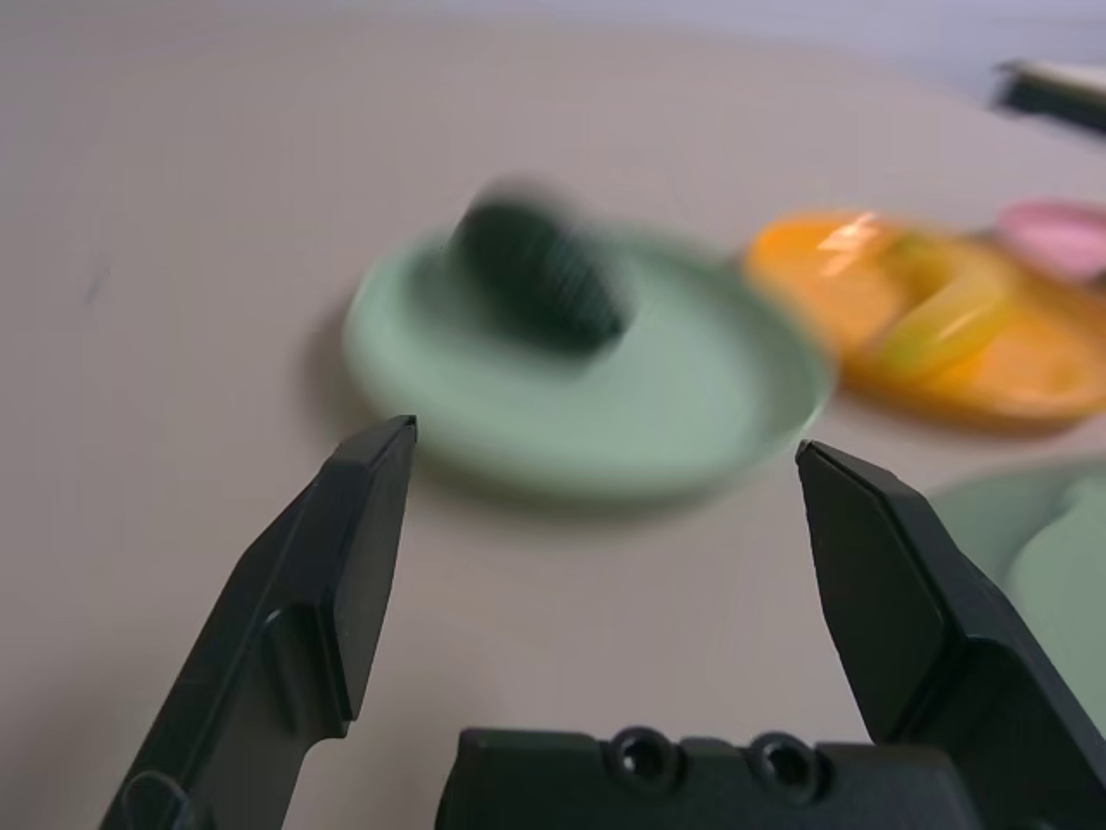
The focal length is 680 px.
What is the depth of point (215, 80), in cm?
52.3
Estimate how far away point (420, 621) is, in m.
0.186
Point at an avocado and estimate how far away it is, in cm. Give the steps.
Location: (540, 268)
Endpoints: (485, 200), (594, 352)
Span in pixels = √((594 - 485)² + (352 - 200)²) = 187 px
Actual span ≈ 7.8 cm
Distance = focal length · actual span / span in pixels = 680 · 7.8 / 187 = 28.4 cm
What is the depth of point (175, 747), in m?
0.063
